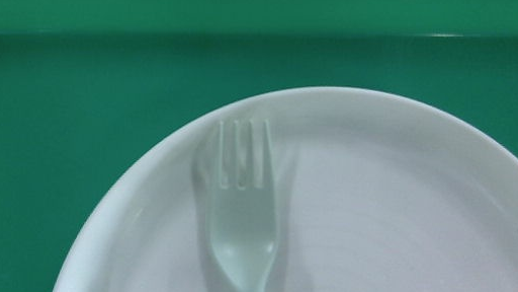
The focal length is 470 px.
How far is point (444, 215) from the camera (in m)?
0.166
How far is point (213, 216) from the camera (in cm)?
16.4
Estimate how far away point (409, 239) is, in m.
0.166
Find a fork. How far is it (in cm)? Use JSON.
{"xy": [242, 214], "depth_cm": 16.3}
